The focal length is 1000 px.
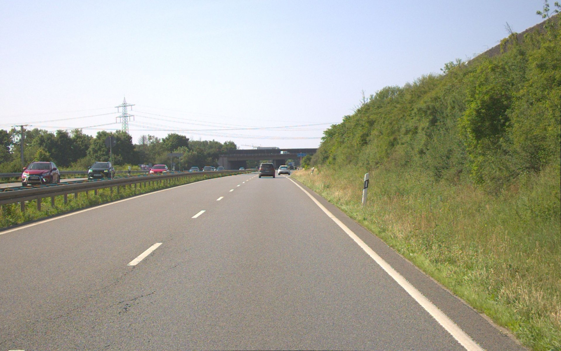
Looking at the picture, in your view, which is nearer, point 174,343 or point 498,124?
point 174,343

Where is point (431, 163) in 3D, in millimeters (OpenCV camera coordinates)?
(6232, -352, 40939)

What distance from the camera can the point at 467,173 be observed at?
109ft

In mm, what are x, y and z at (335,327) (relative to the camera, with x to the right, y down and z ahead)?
(514, 1390, 9045)

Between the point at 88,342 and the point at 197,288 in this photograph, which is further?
the point at 197,288

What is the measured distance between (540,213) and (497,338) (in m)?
11.5

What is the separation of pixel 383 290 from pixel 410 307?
4.59 ft

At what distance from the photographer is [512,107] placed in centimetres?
2742

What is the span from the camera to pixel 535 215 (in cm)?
2033

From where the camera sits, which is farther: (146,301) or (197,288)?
(197,288)

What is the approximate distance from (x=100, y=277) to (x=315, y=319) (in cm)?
433

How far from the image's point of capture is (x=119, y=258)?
49.8 ft

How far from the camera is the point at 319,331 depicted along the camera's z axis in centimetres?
879

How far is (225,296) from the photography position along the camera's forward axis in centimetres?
1115

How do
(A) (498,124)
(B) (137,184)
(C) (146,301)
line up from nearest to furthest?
(C) (146,301) → (A) (498,124) → (B) (137,184)

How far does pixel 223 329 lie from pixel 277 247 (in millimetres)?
8355

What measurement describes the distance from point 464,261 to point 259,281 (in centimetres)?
270

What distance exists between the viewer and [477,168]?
29.6m

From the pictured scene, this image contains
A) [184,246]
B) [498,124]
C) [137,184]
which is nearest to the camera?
[184,246]

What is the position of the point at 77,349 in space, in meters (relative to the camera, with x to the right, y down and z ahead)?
(-1.61, 1.41, 8.04)

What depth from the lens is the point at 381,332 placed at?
8747 millimetres

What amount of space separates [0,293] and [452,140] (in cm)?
2816

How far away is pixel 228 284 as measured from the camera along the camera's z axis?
12274 millimetres
